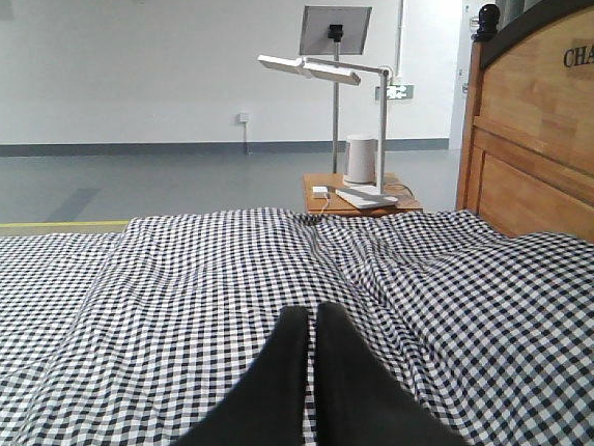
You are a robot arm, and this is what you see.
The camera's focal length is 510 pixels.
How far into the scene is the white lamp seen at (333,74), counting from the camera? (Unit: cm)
~140 cm
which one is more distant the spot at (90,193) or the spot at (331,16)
The spot at (90,193)
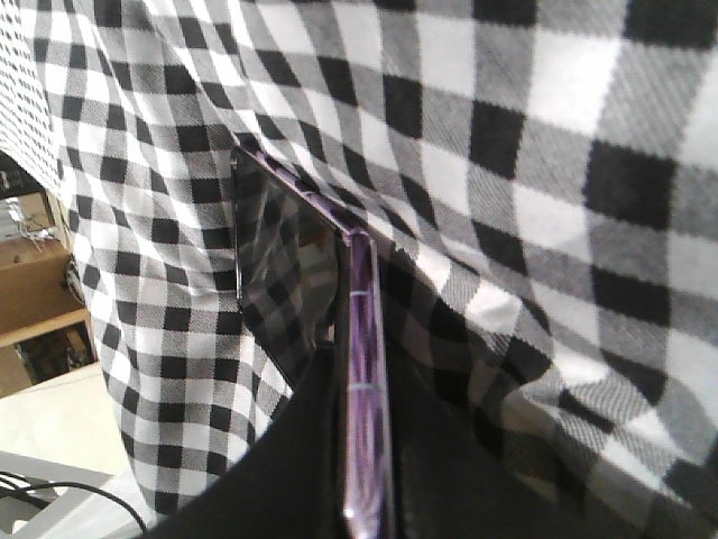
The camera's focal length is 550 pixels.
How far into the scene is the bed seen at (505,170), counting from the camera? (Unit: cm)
~8 cm
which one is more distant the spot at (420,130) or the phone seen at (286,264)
The phone seen at (286,264)
